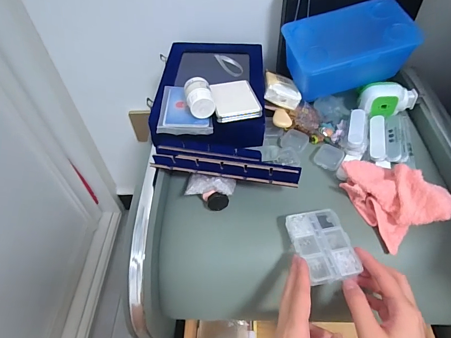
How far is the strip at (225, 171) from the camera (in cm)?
38.1
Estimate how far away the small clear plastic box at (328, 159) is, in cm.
43.4
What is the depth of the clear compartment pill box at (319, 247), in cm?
34.9
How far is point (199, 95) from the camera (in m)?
0.38
